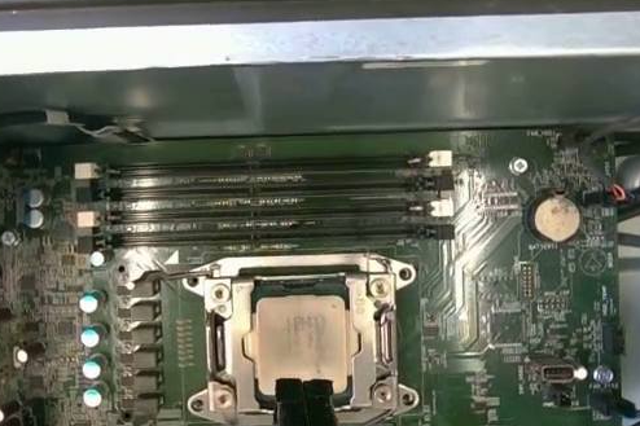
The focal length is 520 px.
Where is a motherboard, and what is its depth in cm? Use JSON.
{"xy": [123, 294], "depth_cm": 22.9}
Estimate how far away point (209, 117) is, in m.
0.19
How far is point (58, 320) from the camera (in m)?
0.23
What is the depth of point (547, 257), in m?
0.23
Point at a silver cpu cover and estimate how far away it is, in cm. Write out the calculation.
Location: (305, 317)
Endpoints: (208, 343), (396, 337)
Apparent size = √((396 - 208)² + (343 - 337)²) = 188 px
Real size ≈ 8.1 cm
Depth = focal length × real size / apparent size = 520 × 8.1 / 188 = 22.4 cm
